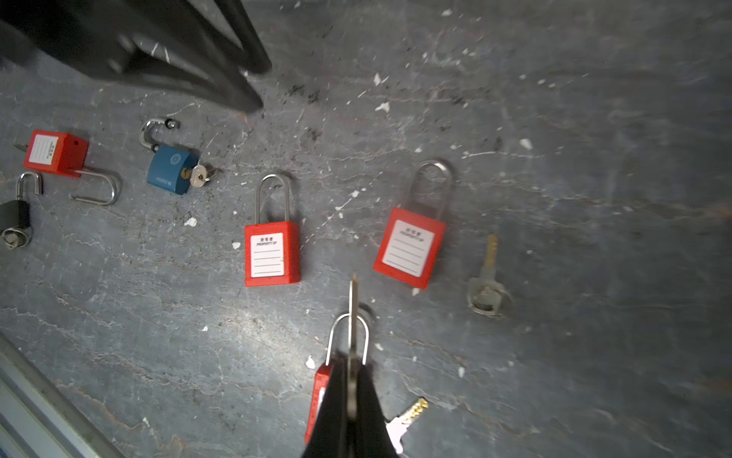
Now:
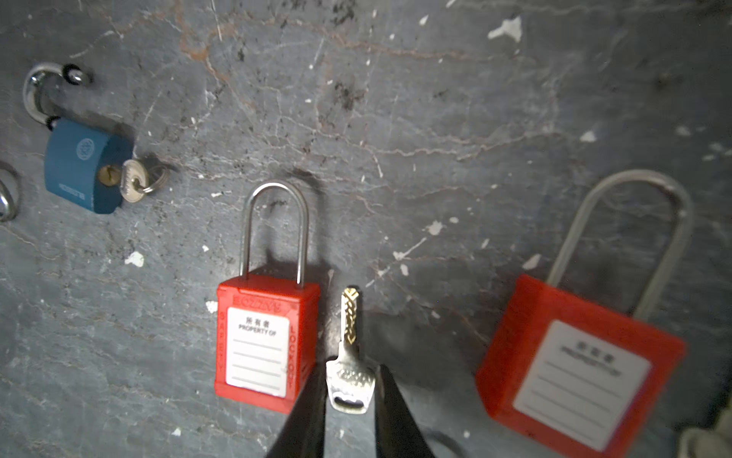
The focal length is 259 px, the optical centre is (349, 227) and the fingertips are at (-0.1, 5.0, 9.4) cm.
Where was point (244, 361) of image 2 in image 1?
[260, 262]
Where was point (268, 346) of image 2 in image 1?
[273, 250]
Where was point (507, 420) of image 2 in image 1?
[380, 269]
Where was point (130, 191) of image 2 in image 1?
[196, 181]
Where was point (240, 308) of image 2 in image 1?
[257, 234]
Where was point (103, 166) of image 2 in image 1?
[183, 168]
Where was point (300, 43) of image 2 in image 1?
[292, 110]
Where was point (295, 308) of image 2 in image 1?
[285, 227]
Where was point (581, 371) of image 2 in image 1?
[408, 241]
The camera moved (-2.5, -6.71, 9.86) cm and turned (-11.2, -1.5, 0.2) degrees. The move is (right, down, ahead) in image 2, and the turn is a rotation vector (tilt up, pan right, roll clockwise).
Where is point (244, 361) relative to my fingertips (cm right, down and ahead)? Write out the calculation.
Same point in image 1: (260, 262)
Lens distortion: small
With the camera's turn undone = (260, 262) rotated by (11.2, 1.5, -0.2) degrees = (268, 211)
Shift in y = 211 - 361 = -150 px
Pixels from centre = 211 - 227 = -16 px
Depth = (focal length * move down - pixels from centre * move ahead) / shift = (259 * (-6.71) - (-16) * 9.86) / (-150) = (-1737.89 - (-157.76)) / (-150) = -1580.13 / (-150) = 10.5 cm
Right of the camera: about -4.3 cm
Down from the camera: about 5.1 cm
From the fingertips = (right, down, depth) - fingertips = (-4.3, 5.1, 10.5) - (-0.1, 5.0, 9.4) = (-4.2, 0.1, 1.1) cm
If I closed now, would that point be between the fingertips? maybe
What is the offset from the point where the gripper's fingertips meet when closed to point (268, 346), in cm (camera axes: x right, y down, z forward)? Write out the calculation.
Same point in image 1: (273, 250)
Lens distortion: small
With the camera's turn undone = (273, 250) rotated by (11.2, 1.5, -0.2) degrees = (280, 199)
Shift in y = 199 - 346 = -147 px
Pixels from centre = 199 - 227 = -28 px
Depth = (focal length * move down - pixels from centre * move ahead) / shift = (259 * (-6.71) - (-28) * 9.86) / (-147) = (-1737.89 - (-276.08)) / (-147) = -1461.81 / (-147) = 9.9 cm
Right of the camera: about -3.1 cm
Down from the camera: about 4.3 cm
From the fingertips = (right, down, depth) - fingertips = (-3.1, 4.3, 9.9) - (-0.1, 5.0, 9.4) = (-3.0, -0.7, 0.5) cm
If I closed now, would that point be between the fingertips? maybe
